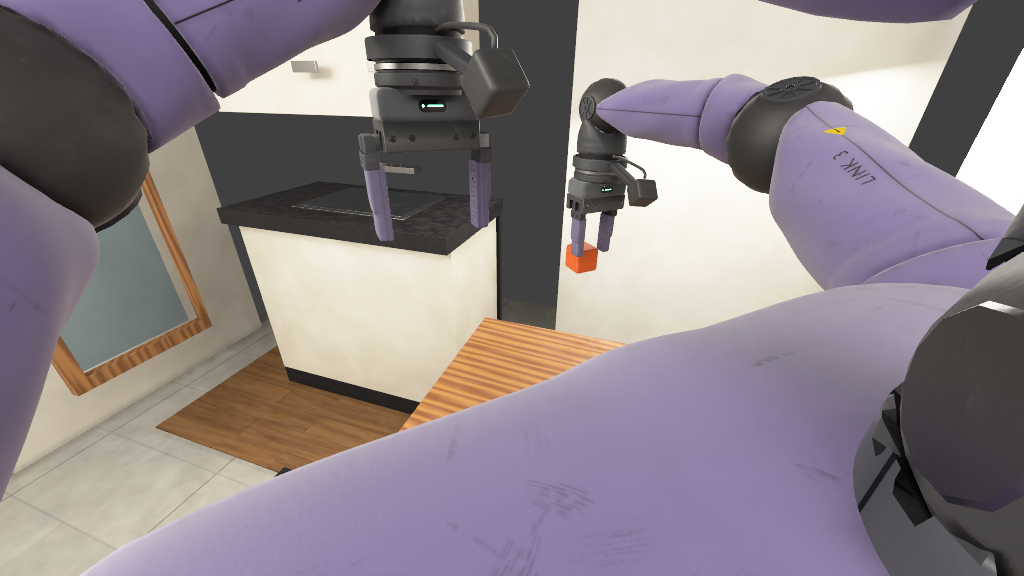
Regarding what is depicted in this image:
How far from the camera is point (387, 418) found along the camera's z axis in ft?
7.371

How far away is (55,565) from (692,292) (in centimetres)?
313.6

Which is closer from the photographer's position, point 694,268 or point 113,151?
point 113,151

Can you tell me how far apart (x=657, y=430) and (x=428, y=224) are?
1.767 m

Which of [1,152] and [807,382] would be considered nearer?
[807,382]

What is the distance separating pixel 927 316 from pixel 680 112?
1.126ft

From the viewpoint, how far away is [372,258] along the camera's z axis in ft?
6.071

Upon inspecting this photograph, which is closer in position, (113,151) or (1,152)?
(1,152)

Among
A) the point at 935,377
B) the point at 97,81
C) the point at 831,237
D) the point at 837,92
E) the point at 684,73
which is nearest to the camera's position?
the point at 935,377

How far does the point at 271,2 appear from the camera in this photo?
17.8 centimetres

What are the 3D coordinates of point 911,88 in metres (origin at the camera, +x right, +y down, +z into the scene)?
(1.609, -0.803, 1.548)

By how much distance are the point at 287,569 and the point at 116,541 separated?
99.93 inches

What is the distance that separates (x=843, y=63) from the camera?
62.21 inches

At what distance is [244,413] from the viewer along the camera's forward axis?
7.450ft

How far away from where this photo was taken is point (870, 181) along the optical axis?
201 mm

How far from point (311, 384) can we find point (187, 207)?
1388 millimetres

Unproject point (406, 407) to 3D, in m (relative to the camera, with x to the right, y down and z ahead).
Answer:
(-0.620, 0.703, 2.261)

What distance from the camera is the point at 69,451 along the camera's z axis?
6.683ft

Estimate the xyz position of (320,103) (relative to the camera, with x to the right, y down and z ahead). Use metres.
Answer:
(-0.826, -0.796, 1.659)

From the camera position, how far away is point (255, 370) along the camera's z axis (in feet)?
8.588

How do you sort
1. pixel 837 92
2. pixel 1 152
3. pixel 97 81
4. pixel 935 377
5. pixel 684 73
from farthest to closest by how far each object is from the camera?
1. pixel 684 73
2. pixel 837 92
3. pixel 97 81
4. pixel 1 152
5. pixel 935 377

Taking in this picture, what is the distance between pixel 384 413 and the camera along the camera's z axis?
7.484 ft

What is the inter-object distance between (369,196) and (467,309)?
67.45 inches
